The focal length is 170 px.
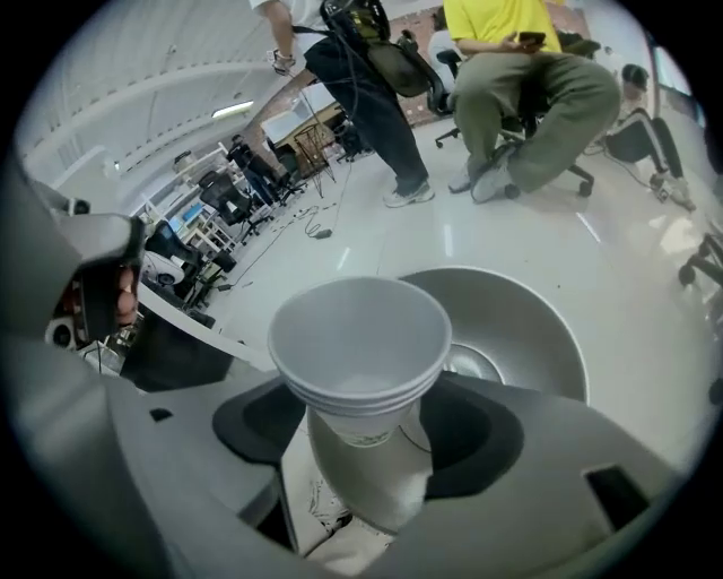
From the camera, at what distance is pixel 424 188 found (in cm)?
75.6

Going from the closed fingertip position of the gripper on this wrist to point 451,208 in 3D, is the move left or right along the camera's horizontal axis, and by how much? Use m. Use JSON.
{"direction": "right", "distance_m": 0.400}

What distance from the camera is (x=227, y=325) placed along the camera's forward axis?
1.022 metres

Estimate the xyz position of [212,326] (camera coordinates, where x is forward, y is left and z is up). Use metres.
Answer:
(1.172, 1.265, -0.349)

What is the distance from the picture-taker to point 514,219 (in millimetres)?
464

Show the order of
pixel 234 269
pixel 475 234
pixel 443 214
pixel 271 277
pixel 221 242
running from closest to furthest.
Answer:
pixel 475 234, pixel 443 214, pixel 271 277, pixel 234 269, pixel 221 242

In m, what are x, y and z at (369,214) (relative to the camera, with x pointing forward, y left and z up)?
(0.966, -0.054, 0.422)

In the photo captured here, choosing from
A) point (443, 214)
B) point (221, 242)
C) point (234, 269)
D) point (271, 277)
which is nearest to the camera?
point (443, 214)

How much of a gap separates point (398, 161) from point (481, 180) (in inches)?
14.52

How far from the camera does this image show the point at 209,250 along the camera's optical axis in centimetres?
257.0

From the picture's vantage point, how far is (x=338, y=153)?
3523 mm

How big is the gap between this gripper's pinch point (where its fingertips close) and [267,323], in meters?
0.830

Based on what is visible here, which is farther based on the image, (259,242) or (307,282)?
(259,242)

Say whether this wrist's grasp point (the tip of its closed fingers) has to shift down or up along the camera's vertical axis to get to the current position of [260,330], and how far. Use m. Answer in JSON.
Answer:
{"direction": "down", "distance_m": 0.176}

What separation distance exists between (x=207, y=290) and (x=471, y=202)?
2818mm

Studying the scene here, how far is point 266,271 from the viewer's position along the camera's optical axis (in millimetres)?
1222

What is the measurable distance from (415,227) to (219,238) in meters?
3.539

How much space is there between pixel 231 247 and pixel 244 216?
1105 mm

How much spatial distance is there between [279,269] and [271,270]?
0.111 meters

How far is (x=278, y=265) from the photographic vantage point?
1.165m

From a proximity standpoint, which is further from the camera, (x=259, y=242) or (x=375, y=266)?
(x=259, y=242)

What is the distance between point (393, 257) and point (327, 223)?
2.495ft

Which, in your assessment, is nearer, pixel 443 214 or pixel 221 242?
pixel 443 214

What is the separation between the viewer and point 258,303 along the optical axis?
0.968m

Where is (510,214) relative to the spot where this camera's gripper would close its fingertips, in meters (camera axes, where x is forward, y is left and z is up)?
(0.379, -0.560, 0.317)

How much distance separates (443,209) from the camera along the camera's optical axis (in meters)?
0.678

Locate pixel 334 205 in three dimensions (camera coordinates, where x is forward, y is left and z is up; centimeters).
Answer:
(139.1, 22.4, 69.6)
